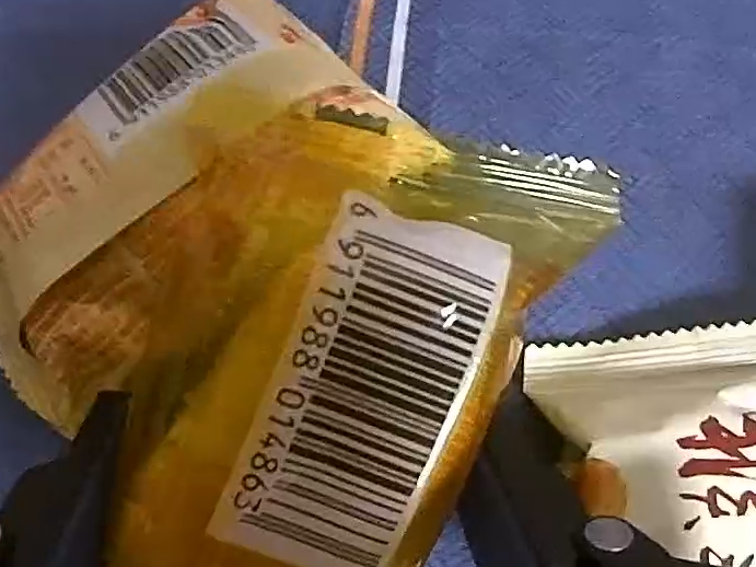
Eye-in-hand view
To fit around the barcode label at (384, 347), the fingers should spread 1.0 inches.
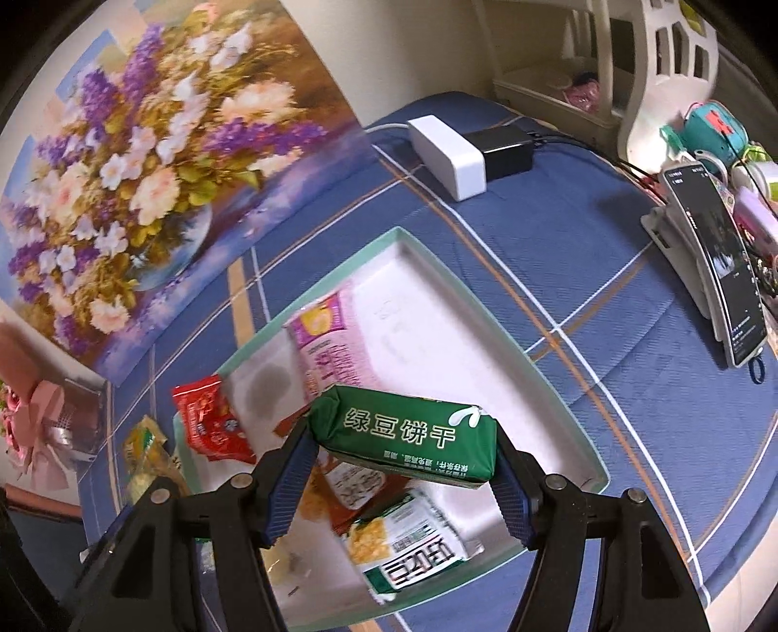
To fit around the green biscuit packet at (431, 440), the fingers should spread 1.0 inches.
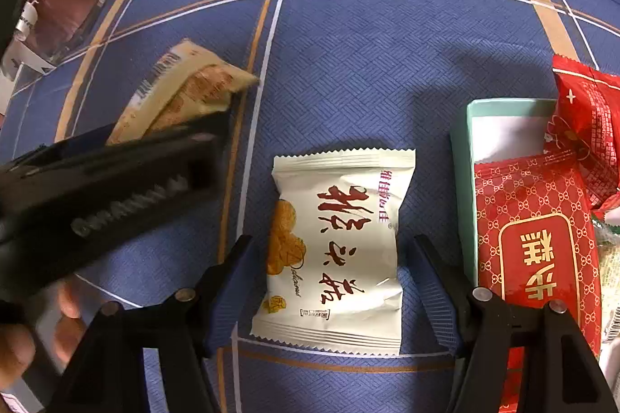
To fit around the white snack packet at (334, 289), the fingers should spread 2.0 inches.
